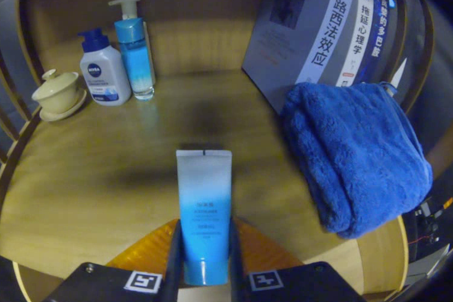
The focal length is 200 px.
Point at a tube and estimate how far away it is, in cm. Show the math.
Location: (203, 214)
Edge pixels: (179, 217), (231, 217)
Apparent span = 231 - 179 = 52 px
Real span ≈ 3.5 cm
Distance from the camera = focal length * real span / apparent span = 200 * 3.5 / 52 = 13.5 cm
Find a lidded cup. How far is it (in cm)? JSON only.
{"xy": [58, 93], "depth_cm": 21.5}
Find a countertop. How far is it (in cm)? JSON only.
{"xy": [88, 178], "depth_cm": 18.6}
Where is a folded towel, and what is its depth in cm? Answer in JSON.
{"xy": [353, 157], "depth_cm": 13.0}
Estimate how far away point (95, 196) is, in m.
0.171
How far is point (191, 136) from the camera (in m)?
0.231
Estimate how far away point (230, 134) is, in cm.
23.4
